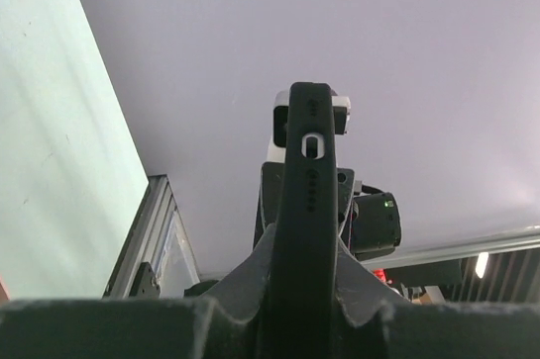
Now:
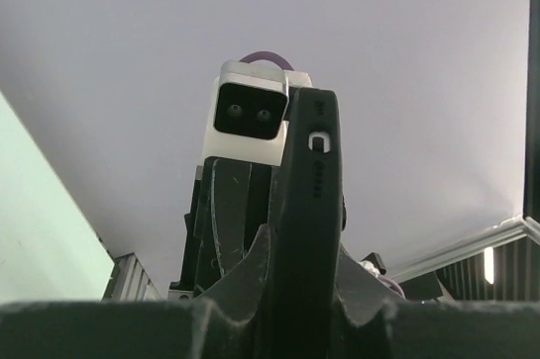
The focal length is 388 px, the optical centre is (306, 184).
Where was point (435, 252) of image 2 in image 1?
[469, 239]
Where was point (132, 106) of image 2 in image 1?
[201, 9]
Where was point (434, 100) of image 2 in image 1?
[525, 78]
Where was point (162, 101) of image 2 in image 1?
[235, 10]
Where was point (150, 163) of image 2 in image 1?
[205, 80]
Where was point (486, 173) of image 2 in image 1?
out of view
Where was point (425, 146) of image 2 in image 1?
[498, 127]
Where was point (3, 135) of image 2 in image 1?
[59, 7]
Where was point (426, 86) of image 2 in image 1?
[522, 60]
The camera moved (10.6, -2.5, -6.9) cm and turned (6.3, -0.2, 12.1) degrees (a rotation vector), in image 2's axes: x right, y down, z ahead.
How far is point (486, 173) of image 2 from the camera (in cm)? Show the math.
In image 1: out of view, so can't triangulate
Estimated depth: about 95.3 cm
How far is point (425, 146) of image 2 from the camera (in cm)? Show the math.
In image 1: (498, 127)
Lens distortion: small
Corrected for the turn = (498, 127) rotated by (-6.3, 0.2, -12.1) degrees = (485, 131)
Parallax in x = 485 - 425 = 60 px
Pixels from centre = 485 - 306 = 179 px
Depth = (focal length * move right - pixels from centre * move ahead) / parallax = (388 * 10.6 - 179 * (-6.9)) / 60 = (4112.8 - (-1235.1)) / 60 = 5347.9 / 60 = 89.1 cm
